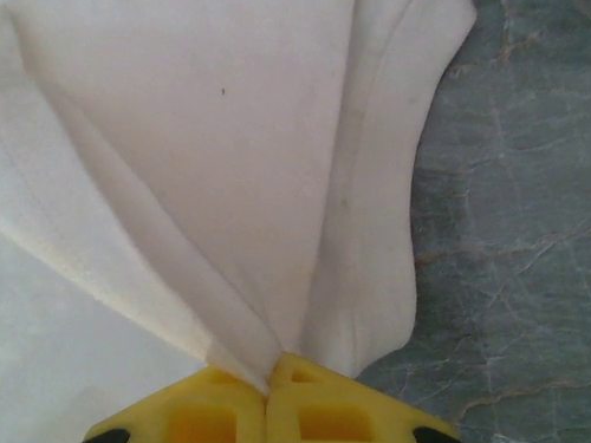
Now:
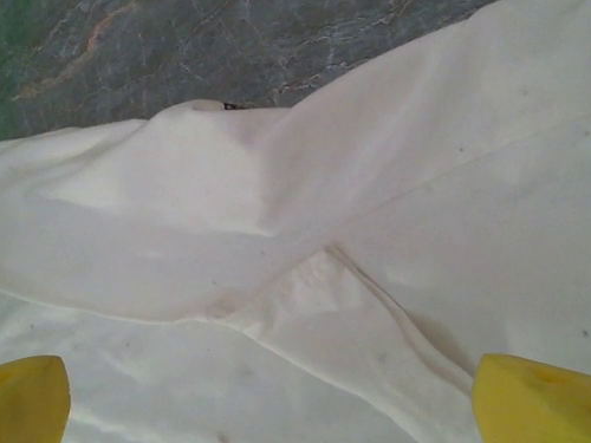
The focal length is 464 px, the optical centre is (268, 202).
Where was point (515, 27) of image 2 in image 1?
out of view
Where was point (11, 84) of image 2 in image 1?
out of view
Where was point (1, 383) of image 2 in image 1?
on the gripper
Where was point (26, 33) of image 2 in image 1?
out of view
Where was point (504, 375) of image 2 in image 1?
on the gripper
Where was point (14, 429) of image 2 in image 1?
on the gripper
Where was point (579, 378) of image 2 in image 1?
on the gripper
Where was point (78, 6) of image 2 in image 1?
out of view
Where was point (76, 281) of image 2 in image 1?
out of view
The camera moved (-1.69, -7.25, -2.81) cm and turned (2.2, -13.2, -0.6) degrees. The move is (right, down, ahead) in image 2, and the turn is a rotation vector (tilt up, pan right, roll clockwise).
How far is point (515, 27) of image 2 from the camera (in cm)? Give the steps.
Same point in image 1: out of view, so can't triangulate
Estimated depth ≈ 18.5 cm
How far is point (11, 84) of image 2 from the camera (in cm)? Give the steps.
Same point in image 1: out of view, so can't triangulate
Estimated depth ≈ 36.4 cm
